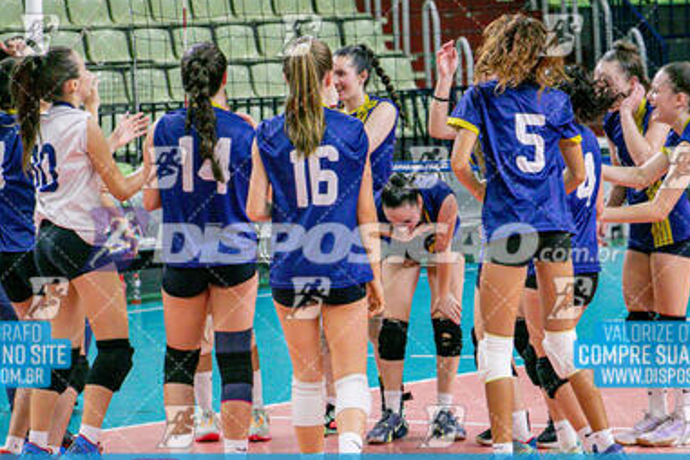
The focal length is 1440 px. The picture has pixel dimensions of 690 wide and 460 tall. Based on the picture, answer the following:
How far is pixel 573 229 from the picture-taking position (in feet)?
18.5

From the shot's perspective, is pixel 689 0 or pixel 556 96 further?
pixel 689 0

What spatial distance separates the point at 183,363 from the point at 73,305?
553 millimetres

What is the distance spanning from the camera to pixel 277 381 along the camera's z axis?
8.27 meters

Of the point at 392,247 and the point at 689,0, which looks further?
the point at 689,0

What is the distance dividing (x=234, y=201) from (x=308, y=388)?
88 cm

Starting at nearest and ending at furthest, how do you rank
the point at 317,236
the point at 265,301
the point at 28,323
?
1. the point at 317,236
2. the point at 28,323
3. the point at 265,301

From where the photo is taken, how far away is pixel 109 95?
1216cm

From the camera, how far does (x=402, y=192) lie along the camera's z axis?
649 centimetres

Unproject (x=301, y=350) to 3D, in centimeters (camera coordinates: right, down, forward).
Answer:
(-16, 43, 519)

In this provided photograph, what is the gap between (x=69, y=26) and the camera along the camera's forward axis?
501 inches

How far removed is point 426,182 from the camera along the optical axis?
21.8ft

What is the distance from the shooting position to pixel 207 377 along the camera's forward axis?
6.84m

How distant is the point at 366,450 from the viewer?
643 cm

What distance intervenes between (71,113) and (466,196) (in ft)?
23.4

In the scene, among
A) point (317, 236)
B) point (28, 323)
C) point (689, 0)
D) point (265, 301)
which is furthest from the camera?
point (689, 0)

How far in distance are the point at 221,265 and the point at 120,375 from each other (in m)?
0.63

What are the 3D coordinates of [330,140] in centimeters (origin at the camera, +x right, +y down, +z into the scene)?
(-5, -32, 518)

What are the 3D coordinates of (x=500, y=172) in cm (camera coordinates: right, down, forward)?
(60, -22, 554)

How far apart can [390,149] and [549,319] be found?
4.18ft

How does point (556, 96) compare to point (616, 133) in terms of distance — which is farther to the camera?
point (616, 133)

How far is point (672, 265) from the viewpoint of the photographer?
634 cm

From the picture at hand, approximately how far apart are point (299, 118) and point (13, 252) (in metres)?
1.55
